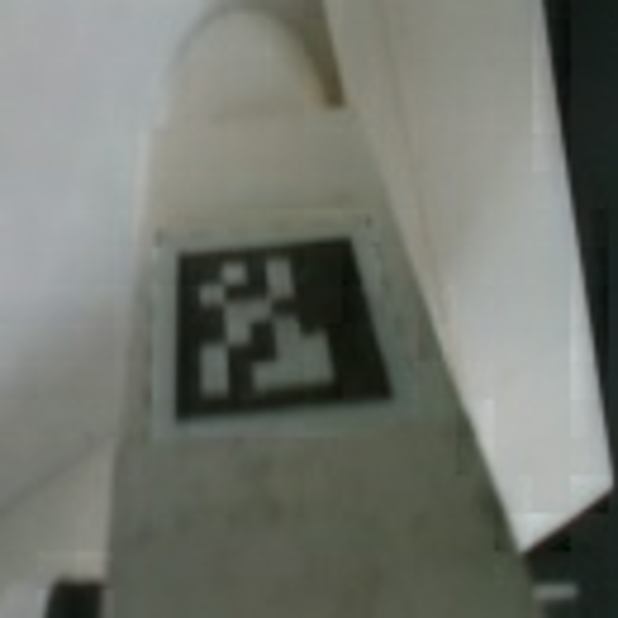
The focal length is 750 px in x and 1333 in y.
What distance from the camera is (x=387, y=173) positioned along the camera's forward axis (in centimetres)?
11.3

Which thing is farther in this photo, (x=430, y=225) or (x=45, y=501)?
(x=45, y=501)

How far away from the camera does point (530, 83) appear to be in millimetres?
112

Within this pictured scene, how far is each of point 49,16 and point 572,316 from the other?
9.1 centimetres

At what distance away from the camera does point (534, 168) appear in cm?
11.6

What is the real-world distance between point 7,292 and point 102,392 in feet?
0.070

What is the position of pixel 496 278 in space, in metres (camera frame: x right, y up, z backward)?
(0.029, 0.003, -0.120)

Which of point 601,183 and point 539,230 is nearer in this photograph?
point 539,230

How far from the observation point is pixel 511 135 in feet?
0.375

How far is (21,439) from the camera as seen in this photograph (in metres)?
0.146

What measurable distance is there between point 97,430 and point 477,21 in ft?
0.280

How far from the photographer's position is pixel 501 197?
0.117 meters

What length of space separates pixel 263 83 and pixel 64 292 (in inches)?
1.83

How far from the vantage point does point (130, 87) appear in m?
0.131

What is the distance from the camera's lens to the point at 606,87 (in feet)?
0.471

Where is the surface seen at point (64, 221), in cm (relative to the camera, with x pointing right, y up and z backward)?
(-4.5, 0.9, -13.5)

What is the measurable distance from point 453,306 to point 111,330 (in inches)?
2.54

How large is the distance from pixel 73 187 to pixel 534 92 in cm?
7.9

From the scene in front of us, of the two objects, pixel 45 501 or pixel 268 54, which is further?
pixel 45 501

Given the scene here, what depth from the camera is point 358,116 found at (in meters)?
0.110

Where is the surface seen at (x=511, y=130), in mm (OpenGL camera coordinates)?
(30, 15, -114)
